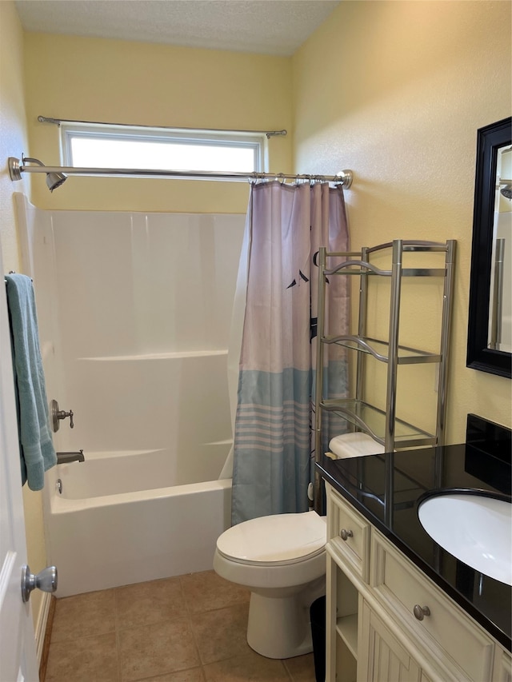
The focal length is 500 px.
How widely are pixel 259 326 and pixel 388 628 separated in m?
1.40

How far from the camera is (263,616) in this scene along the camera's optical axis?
188 centimetres

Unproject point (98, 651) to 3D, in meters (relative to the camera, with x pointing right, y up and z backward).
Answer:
(-0.61, -1.20, -1.92)

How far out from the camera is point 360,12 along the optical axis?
209 cm

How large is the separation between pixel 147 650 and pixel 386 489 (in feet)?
4.25

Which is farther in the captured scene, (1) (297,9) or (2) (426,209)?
(1) (297,9)

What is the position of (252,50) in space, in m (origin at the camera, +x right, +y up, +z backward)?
(-0.02, 1.65, -2.82)

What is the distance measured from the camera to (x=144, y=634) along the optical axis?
2002mm

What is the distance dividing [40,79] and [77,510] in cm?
220

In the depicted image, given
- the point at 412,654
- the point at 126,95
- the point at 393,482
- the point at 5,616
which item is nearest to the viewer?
the point at 5,616

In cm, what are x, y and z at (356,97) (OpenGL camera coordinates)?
(44, 106, -216)

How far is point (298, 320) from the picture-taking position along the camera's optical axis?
2314 millimetres

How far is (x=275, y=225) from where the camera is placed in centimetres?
225

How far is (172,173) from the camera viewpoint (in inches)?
86.8

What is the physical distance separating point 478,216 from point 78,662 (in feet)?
6.87

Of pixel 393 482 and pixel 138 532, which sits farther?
pixel 138 532

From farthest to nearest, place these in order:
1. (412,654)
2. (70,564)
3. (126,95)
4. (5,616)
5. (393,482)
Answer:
(126,95)
(70,564)
(393,482)
(412,654)
(5,616)

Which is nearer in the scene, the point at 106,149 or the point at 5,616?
the point at 5,616

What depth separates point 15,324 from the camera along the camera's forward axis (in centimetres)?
141

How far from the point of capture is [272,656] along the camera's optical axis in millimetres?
1875

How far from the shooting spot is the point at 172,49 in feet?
9.00

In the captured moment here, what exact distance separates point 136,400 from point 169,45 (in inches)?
79.2

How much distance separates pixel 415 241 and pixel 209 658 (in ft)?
5.57
